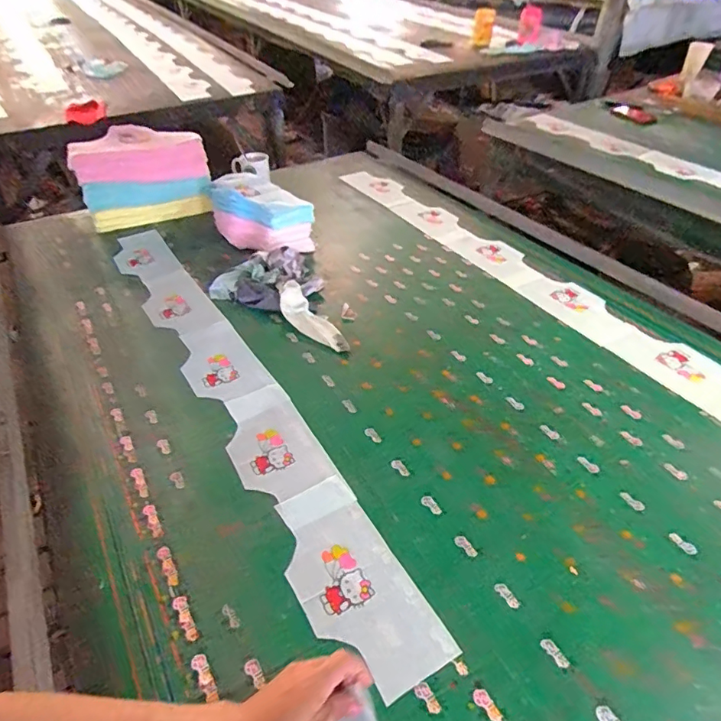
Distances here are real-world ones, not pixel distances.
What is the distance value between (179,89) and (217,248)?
117.6cm

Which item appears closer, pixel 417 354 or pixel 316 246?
pixel 417 354

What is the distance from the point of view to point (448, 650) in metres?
0.559

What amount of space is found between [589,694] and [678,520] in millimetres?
287

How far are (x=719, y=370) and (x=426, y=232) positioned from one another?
2.434 feet

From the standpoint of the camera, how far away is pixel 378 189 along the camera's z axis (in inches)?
64.54

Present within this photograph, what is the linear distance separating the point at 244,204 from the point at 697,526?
1157mm

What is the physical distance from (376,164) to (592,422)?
134.9 centimetres

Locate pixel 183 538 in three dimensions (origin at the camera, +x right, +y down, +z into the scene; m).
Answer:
(-0.248, 0.250, 0.670)

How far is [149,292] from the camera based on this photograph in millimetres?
1102

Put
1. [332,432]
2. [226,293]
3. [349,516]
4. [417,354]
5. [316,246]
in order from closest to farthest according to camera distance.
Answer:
[349,516] → [332,432] → [417,354] → [226,293] → [316,246]

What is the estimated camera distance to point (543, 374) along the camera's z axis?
923 millimetres

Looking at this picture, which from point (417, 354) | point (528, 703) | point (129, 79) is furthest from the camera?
point (129, 79)

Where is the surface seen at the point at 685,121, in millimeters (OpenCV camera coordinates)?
(1181, -867, 1886)

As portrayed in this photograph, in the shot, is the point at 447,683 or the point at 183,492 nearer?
the point at 447,683

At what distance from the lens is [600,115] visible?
2156mm

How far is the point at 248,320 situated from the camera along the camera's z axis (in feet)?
3.450

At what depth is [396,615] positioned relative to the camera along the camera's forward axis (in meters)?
0.587

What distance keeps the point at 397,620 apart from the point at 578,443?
408 mm

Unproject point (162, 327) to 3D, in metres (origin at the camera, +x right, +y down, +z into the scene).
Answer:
(-0.429, -0.070, 1.048)

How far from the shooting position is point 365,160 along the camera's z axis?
1813 millimetres

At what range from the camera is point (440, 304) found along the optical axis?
110.6 centimetres

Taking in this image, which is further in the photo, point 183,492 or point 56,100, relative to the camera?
point 56,100
